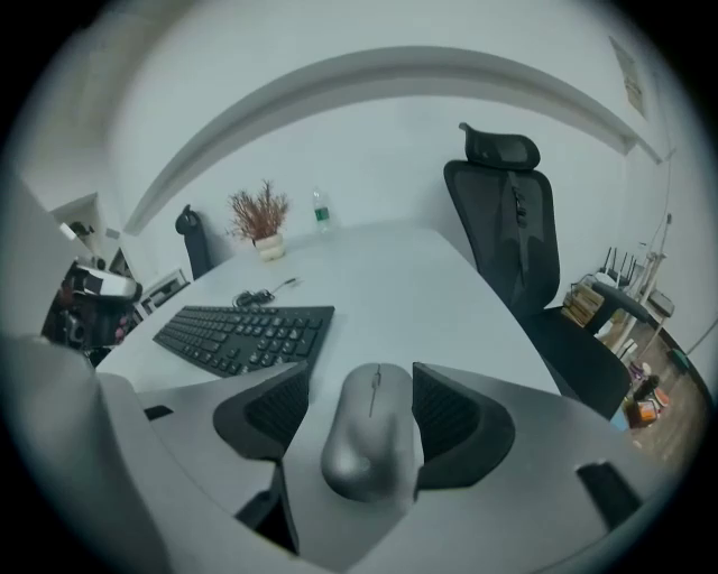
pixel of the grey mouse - (370,432)
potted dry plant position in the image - (259,220)
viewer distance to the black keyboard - 219 mm
